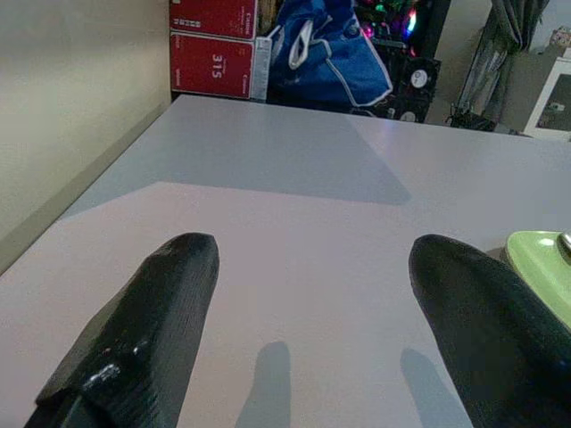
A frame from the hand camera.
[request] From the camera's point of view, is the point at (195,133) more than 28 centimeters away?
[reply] Yes.
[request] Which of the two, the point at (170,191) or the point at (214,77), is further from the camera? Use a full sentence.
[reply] Checking the point at (170,191) against the point at (214,77), the farther from the camera turns out to be the point at (214,77).
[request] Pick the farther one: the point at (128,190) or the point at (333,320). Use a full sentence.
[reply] Of the point at (128,190) and the point at (333,320), the one farther from the camera is the point at (128,190).
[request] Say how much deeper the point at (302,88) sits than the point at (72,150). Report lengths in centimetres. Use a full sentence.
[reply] The extra depth of the point at (302,88) over the point at (72,150) is 43.4 centimeters.
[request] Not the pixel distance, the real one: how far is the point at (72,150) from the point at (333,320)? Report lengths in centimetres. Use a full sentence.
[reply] The vector from the point at (72,150) to the point at (333,320) has a length of 30.4 centimeters.
